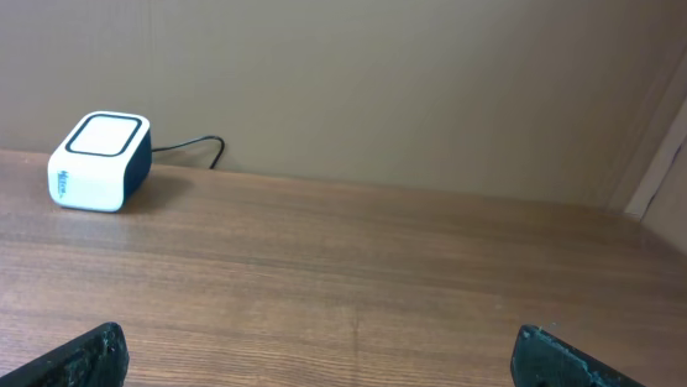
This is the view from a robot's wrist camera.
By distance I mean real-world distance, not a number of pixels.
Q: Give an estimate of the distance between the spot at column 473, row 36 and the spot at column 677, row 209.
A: ~40.1 centimetres
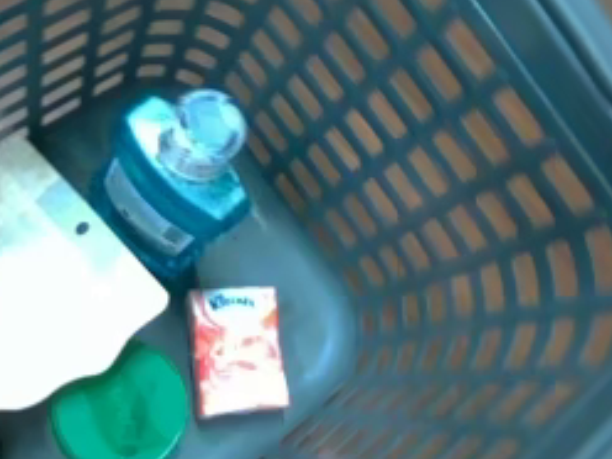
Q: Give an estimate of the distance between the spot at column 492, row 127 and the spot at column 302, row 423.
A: ~20.7 centimetres
